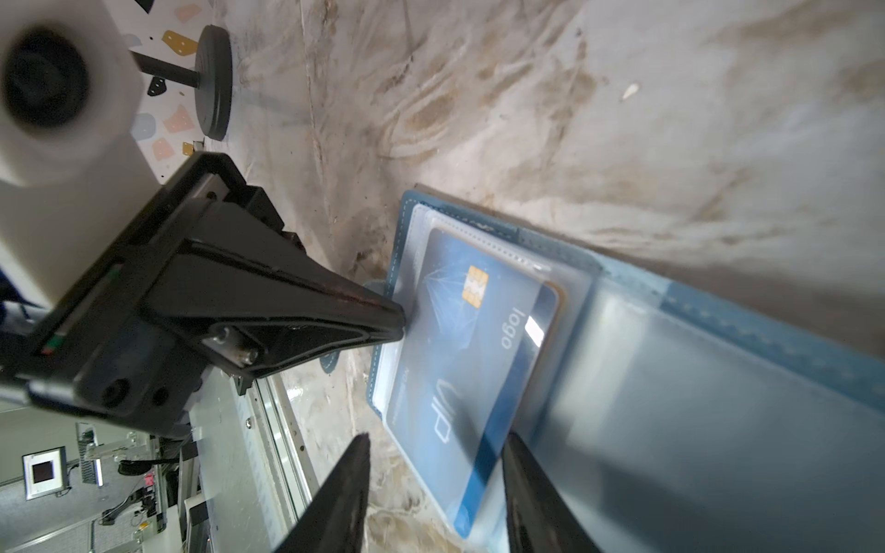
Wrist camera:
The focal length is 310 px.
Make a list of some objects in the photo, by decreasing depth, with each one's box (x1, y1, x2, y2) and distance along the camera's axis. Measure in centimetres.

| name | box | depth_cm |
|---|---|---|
| dark gray round stand | [132, 25, 233, 140] | 33.6 |
| blue card holder | [385, 191, 885, 551] | 6.9 |

